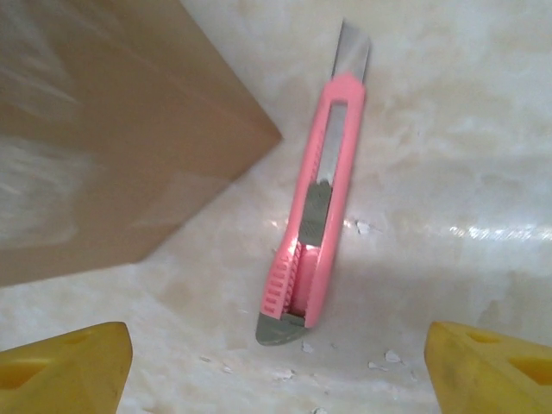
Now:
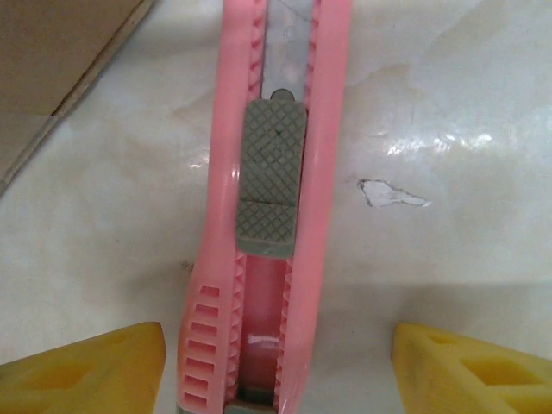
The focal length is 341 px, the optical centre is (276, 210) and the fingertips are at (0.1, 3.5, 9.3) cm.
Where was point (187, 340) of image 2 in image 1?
[270, 280]
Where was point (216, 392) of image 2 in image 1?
[279, 306]
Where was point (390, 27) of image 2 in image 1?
[371, 159]
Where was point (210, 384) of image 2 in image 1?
[277, 301]
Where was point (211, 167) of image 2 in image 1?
[292, 207]
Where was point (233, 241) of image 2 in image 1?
[296, 237]
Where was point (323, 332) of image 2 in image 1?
[333, 293]
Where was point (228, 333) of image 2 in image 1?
[288, 279]
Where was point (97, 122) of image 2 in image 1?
[247, 185]
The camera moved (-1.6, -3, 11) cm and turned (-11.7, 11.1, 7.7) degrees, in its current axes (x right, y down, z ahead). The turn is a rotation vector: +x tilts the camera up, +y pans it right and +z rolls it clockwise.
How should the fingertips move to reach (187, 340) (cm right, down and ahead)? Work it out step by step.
Same point in image 1: (270, 280)
Lens distortion: small
With the camera's turn undone = (270, 280) rotated by (11.7, -11.1, -7.7) degrees = (209, 215)
Disparity in y = 215 - 340 = -125 px
Pixels from centre = 215 - 210 = 5 px
Depth = (focal length × move down - pixels from centre × move ahead) / disparity = (341 × (-3) - 5 × 11) / (-125) = (-1023 - 55) / (-125) = -1078 / (-125) = 8.6 cm
Right of the camera = (x - centre x) × depth / focal length = (187 - 276) × 8.6 / 341 = -2.2 cm
Down from the camera = (y - centre y) × depth / focal length = (340 - 210) × 8.6 / 341 = 3.3 cm
Offset = (right, down, depth) - fingertips = (-2.2, 3.3, 8.6) - (0.1, 3.5, 9.3) = (-2.3, -0.2, -0.7) cm
Between the fingers? maybe
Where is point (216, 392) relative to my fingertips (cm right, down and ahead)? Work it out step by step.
Same point in image 1: (279, 306)
Lens distortion: small
With the camera's turn undone = (279, 306) rotated by (11.7, -11.1, -7.7) degrees = (221, 238)
Disparity in y = 238 - 392 = -154 px
Pixels from centre = 238 - 210 = 28 px
Depth = (focal length × move down - pixels from centre × move ahead) / disparity = (341 × (-3) - 28 × 11) / (-154) = (-1023 - 308) / (-154) = -1331 / (-154) = 8.6 cm
Right of the camera = (x - centre x) × depth / focal length = (216 - 276) × 8.6 / 341 = -1.5 cm
Down from the camera = (y - centre y) × depth / focal length = (392 - 210) × 8.6 / 341 = 4.6 cm
Offset = (right, down, depth) - fingertips = (-1.5, 4.6, 8.6) - (0.1, 3.5, 9.3) = (-1.6, 1.1, -0.7) cm
Between the fingers? yes
